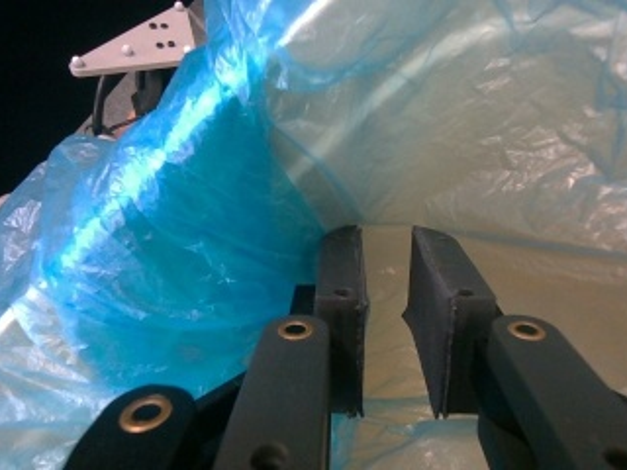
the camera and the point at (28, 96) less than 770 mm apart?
no

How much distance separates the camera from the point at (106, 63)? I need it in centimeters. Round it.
Looks like 26 cm.

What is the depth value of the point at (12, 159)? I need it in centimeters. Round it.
It's roughly 135 cm from the lens.

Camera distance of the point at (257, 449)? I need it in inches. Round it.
Maybe 2 in.

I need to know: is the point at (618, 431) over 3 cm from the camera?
yes

